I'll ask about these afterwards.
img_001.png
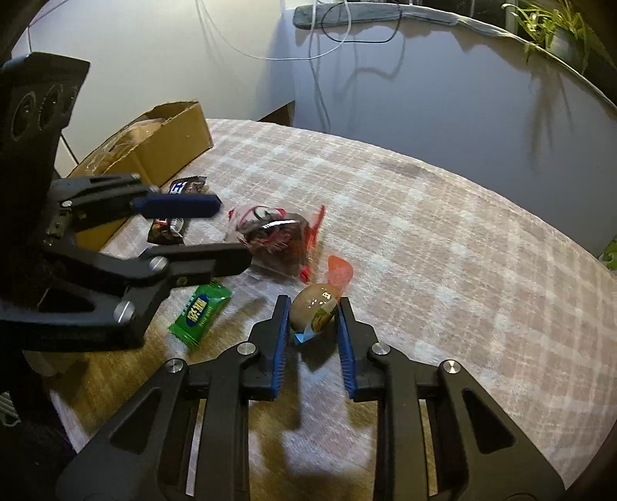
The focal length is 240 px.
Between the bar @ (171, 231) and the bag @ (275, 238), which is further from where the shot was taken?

The bar.

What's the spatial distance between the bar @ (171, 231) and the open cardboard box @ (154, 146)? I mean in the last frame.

11.2 cm.

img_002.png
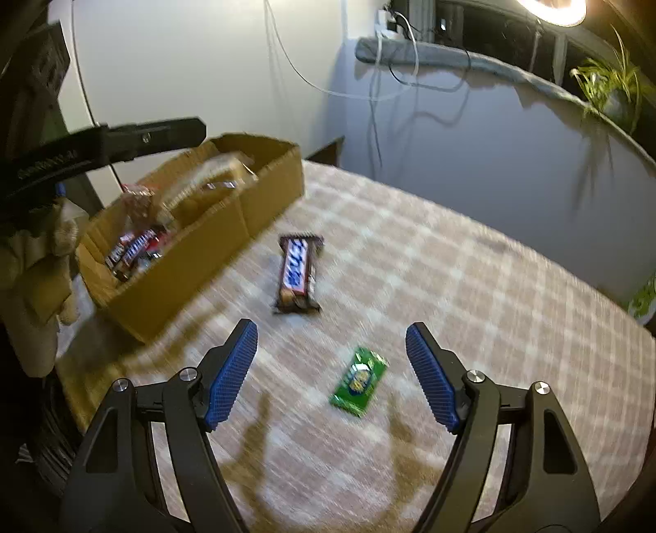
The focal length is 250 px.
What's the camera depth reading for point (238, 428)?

13.4 cm.

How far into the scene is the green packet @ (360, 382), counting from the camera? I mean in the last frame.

15.4 cm.

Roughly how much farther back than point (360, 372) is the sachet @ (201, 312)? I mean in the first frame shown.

6.2 cm.

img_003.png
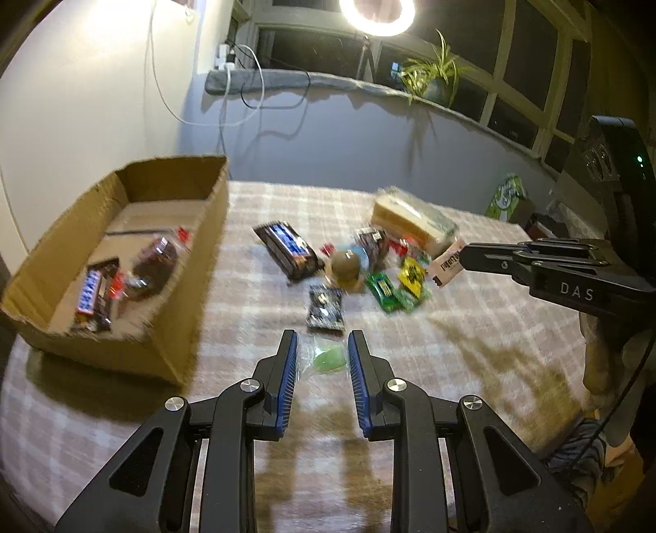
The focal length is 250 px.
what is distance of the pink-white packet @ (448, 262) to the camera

18.4 cm.

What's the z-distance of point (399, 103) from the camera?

60.8 cm.

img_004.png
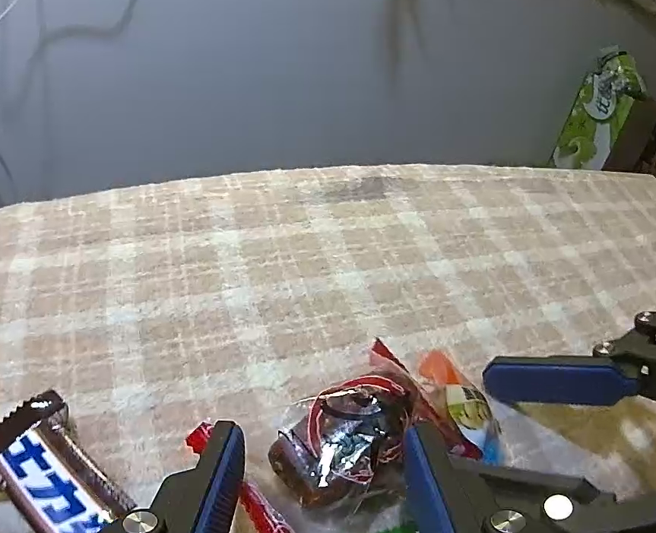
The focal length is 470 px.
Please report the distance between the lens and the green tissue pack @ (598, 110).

75.1 cm.

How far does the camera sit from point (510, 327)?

20.1 cm.

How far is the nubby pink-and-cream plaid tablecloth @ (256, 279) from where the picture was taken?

19.6 cm.

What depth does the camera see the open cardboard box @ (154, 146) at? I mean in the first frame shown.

19.4 cm.

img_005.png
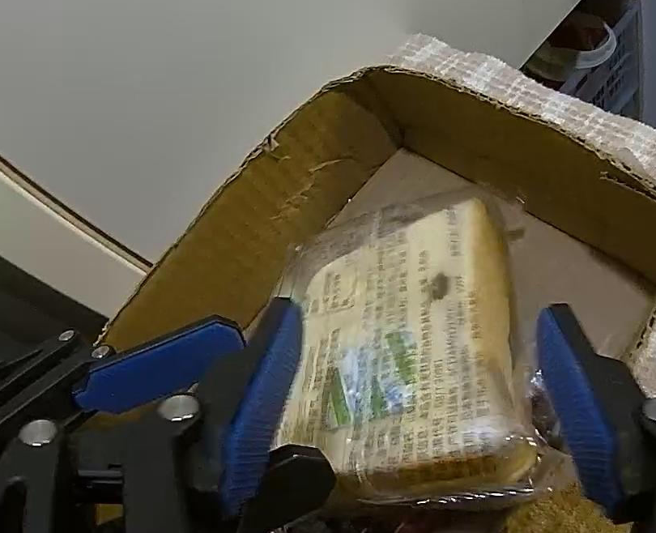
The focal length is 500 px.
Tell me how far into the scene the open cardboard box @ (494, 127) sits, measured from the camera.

17.6 cm.

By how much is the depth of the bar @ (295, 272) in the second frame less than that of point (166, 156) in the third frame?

28.3 cm.

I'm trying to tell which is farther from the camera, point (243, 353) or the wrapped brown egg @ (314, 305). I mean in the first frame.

The wrapped brown egg @ (314, 305).

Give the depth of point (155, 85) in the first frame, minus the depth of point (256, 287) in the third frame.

10.3 cm.

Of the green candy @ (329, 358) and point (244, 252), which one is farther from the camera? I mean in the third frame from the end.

Point (244, 252).

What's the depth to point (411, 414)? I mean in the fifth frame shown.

12.1 cm.

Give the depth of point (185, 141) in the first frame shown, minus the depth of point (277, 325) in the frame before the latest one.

4.8 cm.

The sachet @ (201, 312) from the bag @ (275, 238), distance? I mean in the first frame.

6.6 cm.

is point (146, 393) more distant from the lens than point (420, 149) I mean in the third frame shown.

No.

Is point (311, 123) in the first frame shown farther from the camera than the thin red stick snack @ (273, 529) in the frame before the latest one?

Yes.

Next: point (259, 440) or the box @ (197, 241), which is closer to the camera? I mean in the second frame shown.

Point (259, 440).

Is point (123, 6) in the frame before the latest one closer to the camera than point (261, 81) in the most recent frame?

No.

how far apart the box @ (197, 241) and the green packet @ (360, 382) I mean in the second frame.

16.1 cm.

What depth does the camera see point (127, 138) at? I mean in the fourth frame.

59.3 cm.

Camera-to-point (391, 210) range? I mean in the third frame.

29.4 cm.

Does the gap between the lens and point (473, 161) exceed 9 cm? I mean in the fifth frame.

Yes.

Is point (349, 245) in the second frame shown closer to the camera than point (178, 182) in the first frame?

No.

